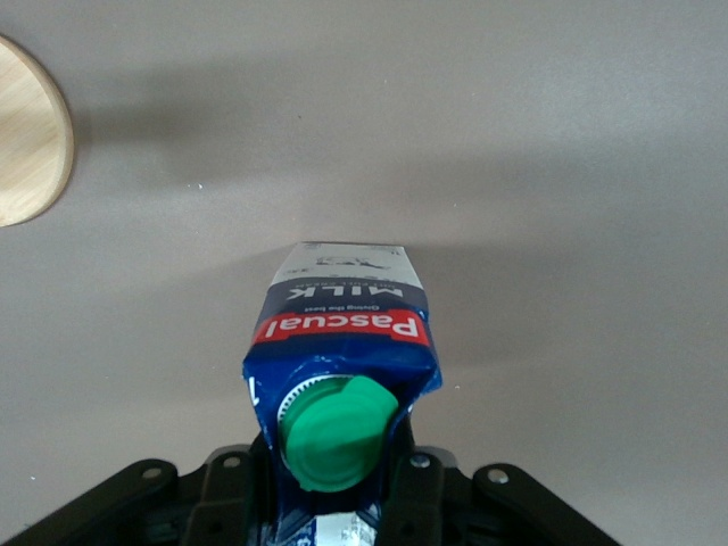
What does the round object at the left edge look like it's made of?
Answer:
It looks like it's made of light-coloured wood.
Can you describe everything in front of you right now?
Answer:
A blue and white carton with a green cap is between my black gripper fingers, above a plain grey surface. Part of a round, light-coloured wooden piece shows at the left edge. Soft shadows fall across the surface.
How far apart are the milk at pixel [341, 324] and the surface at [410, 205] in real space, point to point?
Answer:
The distance of the milk at pixel [341, 324] from the surface at [410, 205] is about 18.2 cm.
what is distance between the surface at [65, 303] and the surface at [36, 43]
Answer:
The estimated distance from the surface at [36, 43] to the surface at [65, 303] is 16.9 cm.
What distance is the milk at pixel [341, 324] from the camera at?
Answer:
The distance from the camera to the milk at pixel [341, 324] is 13.8 cm.
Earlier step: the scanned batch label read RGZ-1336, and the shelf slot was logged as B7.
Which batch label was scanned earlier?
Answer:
RGZ-1336
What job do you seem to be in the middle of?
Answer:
I seem to be gripping a milk carton, perhaps to pick it up or move it.
